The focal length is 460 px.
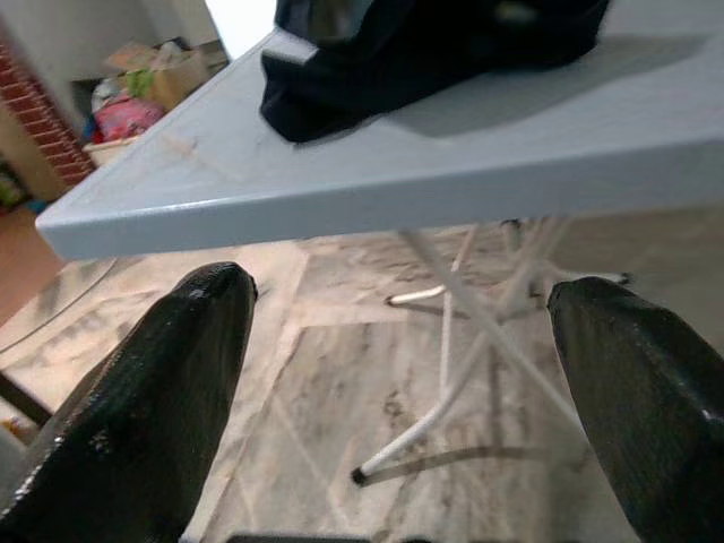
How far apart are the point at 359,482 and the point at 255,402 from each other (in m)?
0.369

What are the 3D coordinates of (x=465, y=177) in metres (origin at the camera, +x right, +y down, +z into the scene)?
(0.065, -0.055, 0.285)

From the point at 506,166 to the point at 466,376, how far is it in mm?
562

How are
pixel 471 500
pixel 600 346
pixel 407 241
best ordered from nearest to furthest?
1. pixel 600 346
2. pixel 407 241
3. pixel 471 500

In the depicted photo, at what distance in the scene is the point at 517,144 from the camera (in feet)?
0.967

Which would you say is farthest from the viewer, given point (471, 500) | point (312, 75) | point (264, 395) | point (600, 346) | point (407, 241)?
point (264, 395)

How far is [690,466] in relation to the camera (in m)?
0.060

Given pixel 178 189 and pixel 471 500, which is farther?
pixel 471 500

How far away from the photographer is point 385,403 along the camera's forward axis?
1.053 m

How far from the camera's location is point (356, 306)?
1.334m

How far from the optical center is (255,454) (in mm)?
1051

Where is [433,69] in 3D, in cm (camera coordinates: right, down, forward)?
(5.9, -15.9, 37.2)

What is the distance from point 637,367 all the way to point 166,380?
0.226ft

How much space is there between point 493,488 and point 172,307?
3.017 ft

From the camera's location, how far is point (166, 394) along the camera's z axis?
6.2 centimetres

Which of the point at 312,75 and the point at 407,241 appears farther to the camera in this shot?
the point at 407,241

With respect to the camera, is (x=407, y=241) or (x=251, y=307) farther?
(x=407, y=241)

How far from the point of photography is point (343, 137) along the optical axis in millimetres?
374

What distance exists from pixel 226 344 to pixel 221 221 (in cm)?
27.9

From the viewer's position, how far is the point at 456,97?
14.86 inches

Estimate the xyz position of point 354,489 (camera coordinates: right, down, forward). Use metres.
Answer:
(-0.012, 0.444, 0.918)

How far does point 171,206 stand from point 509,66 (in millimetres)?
303

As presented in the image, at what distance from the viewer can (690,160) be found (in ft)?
0.829
